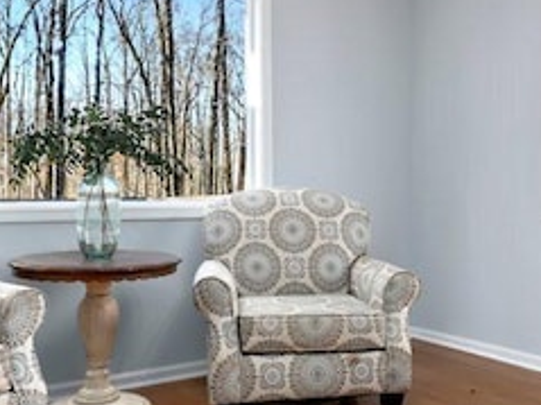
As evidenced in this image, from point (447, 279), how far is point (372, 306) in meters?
1.36

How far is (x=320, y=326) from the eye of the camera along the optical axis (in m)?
2.62

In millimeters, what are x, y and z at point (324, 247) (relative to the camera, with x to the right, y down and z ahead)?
(263, 210, 3197)

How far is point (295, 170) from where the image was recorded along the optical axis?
379 centimetres

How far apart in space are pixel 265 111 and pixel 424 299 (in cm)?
153

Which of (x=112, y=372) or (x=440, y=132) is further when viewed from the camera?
(x=440, y=132)

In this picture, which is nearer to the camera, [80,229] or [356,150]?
[80,229]

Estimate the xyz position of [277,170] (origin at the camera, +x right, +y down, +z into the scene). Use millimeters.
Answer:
(50, -170, 3712)

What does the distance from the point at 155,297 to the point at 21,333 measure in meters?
1.21

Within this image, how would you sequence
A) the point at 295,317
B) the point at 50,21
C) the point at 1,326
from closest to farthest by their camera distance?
the point at 1,326 < the point at 295,317 < the point at 50,21

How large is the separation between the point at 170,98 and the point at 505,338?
2.17 metres

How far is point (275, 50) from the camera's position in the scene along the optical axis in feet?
12.1

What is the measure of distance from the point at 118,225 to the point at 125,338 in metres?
0.67

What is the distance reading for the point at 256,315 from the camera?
8.61 ft

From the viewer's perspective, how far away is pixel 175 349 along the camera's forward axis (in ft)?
11.3

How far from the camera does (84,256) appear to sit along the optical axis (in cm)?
277

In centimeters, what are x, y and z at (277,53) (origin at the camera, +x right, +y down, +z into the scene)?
(5, -80, 370)

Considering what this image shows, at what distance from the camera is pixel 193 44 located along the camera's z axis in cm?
359

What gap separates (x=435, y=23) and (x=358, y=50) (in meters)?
0.52

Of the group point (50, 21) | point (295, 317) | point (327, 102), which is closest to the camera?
point (295, 317)

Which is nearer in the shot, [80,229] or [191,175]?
[80,229]

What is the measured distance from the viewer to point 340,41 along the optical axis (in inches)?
155

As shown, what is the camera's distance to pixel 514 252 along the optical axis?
11.7 feet
